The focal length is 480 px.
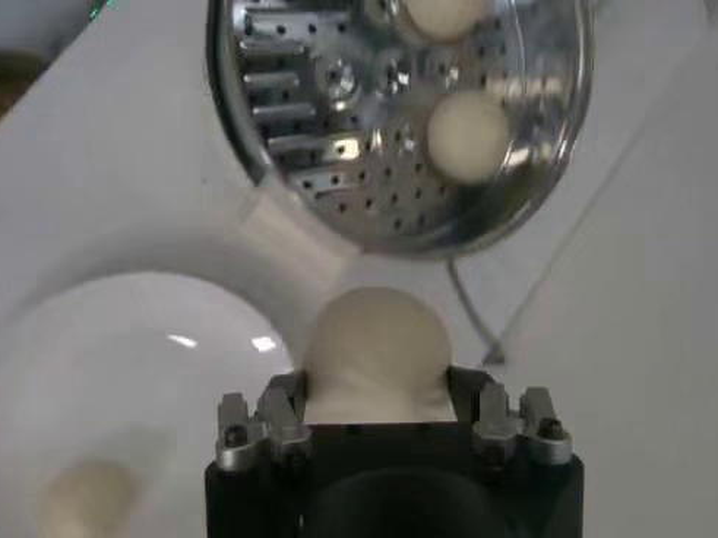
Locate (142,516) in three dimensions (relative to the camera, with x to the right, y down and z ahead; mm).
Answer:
(-234, 268, 515)

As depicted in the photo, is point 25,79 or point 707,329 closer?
point 707,329

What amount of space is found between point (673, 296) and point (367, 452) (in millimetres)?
775

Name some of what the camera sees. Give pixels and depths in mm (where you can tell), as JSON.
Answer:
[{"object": "steamer tray", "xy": [335, 119], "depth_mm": 392}, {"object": "bun", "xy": [379, 351]}]

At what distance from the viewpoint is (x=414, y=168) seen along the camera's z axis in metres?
0.423

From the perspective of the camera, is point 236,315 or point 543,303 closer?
point 236,315

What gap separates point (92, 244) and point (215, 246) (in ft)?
0.377

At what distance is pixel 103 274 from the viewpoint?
1.557 ft

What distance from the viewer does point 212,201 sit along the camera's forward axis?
507mm

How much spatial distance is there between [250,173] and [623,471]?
2.269 feet

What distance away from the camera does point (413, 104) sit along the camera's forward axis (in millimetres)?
413

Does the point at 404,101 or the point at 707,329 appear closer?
the point at 404,101

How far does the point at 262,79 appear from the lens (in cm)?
36.6

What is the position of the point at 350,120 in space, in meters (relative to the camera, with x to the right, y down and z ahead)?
(-0.007, -0.121, 0.396)

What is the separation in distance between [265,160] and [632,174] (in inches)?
23.43

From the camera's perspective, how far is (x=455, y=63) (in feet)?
1.379

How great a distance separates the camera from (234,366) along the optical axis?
0.532 meters

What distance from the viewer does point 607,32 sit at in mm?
686
